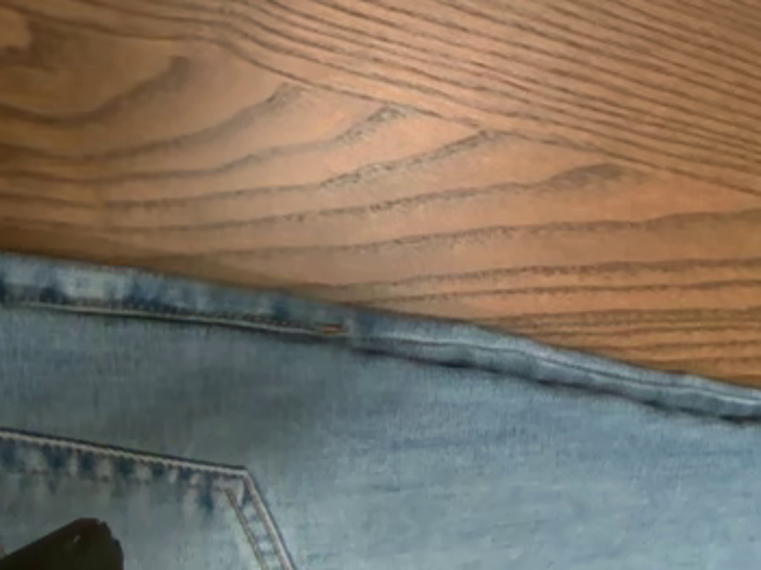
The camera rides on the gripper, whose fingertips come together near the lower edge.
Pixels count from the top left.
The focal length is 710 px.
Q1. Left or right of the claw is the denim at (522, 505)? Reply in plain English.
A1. I'm going with right.

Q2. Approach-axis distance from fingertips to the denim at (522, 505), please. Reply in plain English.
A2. Around 138 mm forward.

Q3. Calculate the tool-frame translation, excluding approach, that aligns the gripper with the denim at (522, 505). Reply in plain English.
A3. Shift 25 mm right and 112 mm down.

